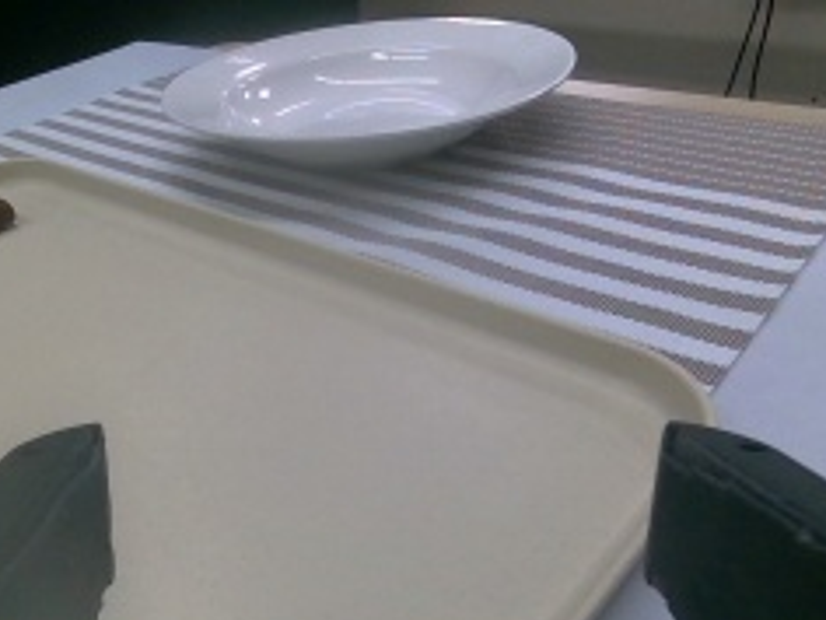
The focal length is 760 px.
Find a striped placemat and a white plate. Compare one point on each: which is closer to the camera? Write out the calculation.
Striped placemat: pixel (628, 218), depth: about 30.5 cm
White plate: pixel (358, 96), depth: about 44.8 cm
Comparison: 30.5 < 44.8
Answer: striped placemat
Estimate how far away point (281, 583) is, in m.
0.176
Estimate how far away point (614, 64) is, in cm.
139.6
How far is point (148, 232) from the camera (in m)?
0.335
